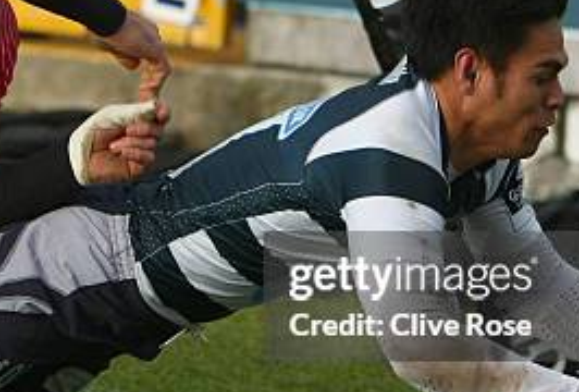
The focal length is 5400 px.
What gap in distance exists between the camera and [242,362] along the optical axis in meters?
14.2

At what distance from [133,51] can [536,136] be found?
0.95 metres

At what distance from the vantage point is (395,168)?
9.93 metres

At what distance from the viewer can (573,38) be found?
60.7ft

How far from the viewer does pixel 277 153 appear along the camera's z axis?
1057 cm

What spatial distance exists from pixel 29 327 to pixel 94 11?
70 centimetres

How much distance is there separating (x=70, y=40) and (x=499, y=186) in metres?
9.70

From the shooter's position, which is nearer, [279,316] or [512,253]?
[512,253]

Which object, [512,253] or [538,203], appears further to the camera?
[538,203]

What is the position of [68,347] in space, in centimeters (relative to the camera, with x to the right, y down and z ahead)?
(-45, 31, 1109)

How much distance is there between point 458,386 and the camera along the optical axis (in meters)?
10.0

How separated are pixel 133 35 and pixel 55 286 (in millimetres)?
563

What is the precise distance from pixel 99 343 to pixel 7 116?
782 cm

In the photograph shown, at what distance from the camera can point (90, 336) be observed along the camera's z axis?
1106cm

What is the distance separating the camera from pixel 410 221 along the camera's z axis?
9815 mm

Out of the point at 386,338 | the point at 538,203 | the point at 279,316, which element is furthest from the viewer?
the point at 538,203

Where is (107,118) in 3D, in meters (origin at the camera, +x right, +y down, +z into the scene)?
(-0.38, -0.16, 11.33)

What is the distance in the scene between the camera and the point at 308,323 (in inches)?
530

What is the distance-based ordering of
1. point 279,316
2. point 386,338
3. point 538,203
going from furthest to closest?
point 538,203 → point 279,316 → point 386,338

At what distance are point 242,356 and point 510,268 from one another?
11.3 feet

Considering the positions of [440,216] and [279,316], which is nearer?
[440,216]

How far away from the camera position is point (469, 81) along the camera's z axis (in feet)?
33.7

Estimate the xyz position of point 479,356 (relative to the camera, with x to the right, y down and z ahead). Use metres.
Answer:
(0.35, 0.30, 10.02)
